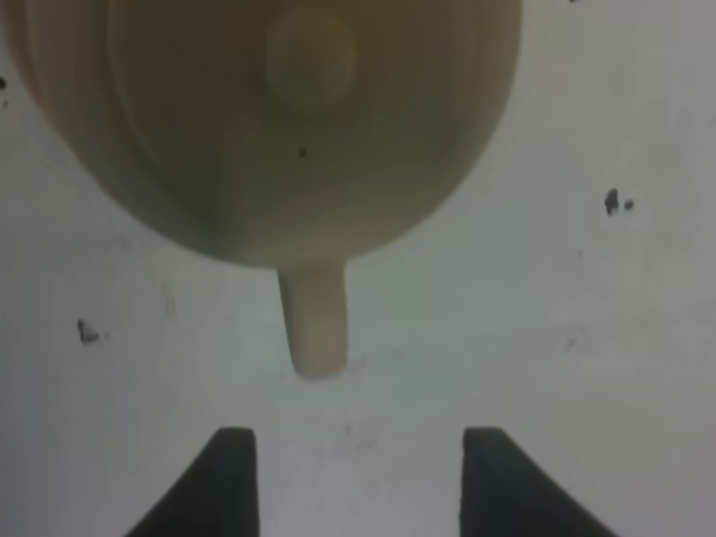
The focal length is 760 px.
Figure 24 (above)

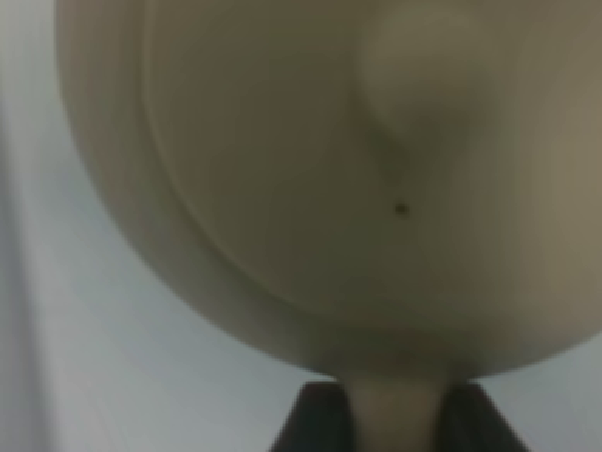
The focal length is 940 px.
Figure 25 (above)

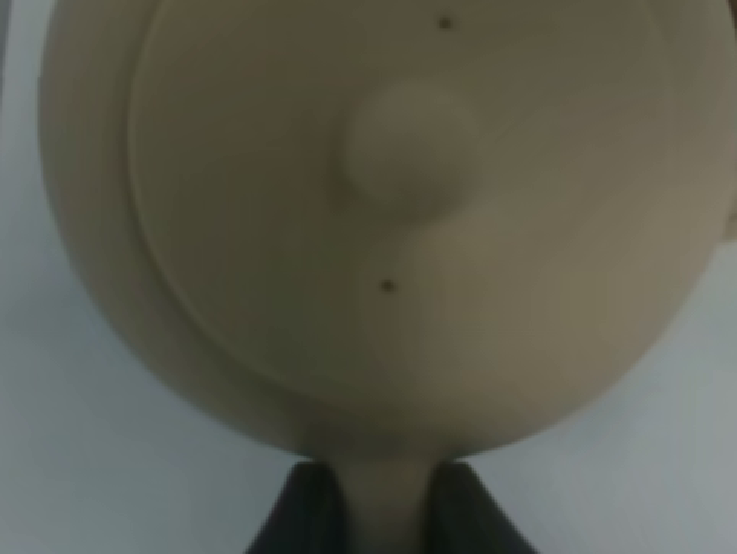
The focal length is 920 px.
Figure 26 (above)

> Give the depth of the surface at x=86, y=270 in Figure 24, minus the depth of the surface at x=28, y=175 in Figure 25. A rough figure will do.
-17 cm
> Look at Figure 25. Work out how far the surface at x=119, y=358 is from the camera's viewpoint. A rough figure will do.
36 cm
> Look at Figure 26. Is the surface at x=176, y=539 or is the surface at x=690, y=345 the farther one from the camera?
The surface at x=176, y=539
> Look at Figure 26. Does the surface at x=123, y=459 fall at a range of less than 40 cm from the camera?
Yep
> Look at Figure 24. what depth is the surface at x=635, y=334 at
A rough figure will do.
24 cm
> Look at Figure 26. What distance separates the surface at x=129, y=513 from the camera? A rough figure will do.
27 cm
